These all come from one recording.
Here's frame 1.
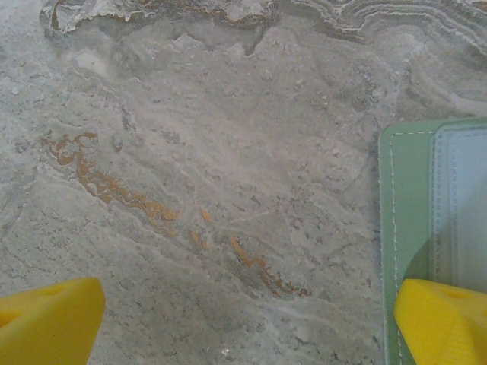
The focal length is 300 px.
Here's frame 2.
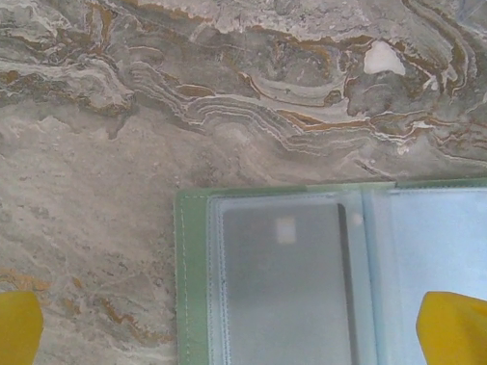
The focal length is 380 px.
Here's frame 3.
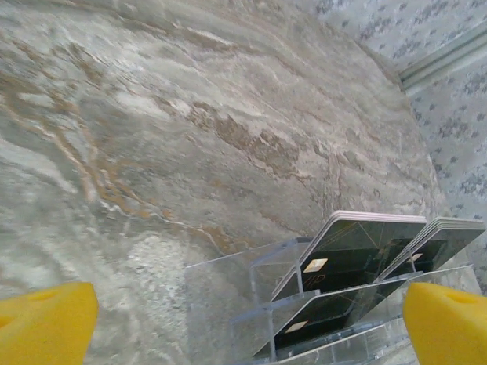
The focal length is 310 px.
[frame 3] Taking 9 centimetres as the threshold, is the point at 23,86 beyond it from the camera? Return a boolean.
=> True
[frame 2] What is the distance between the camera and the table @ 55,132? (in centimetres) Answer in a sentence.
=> Relative to the camera, the table @ 55,132 sits at a depth of 15.8 centimetres.
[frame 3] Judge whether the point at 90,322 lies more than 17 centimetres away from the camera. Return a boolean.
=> False
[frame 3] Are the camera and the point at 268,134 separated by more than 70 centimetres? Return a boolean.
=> False
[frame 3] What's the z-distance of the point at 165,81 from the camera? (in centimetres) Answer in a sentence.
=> The camera is separated from the point at 165,81 by 23.7 centimetres.
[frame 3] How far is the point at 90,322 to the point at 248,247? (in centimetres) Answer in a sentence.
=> The Euclidean distance from the point at 90,322 to the point at 248,247 measures 15.0 centimetres.
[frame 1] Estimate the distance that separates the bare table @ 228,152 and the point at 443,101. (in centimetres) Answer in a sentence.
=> A straight line from the bare table @ 228,152 to the point at 443,101 would be 7.4 centimetres long.
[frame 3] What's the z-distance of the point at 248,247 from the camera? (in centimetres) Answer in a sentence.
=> The distance between the lens and the point at 248,247 is 23.3 centimetres.
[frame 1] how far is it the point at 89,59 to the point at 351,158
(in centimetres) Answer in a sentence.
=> In the real scene, the point at 89,59 and the point at 351,158 are separated by 11.5 centimetres, point to point.
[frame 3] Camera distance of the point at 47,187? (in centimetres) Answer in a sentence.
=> In camera coordinates, the point at 47,187 has a depth of 16.4 centimetres.
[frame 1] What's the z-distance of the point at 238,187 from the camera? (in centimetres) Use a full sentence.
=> The distance between the camera and the point at 238,187 comes out to 10.8 centimetres.
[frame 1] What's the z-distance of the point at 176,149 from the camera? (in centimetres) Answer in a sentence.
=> The point at 176,149 lies at roughly 11.5 centimetres from the camera.
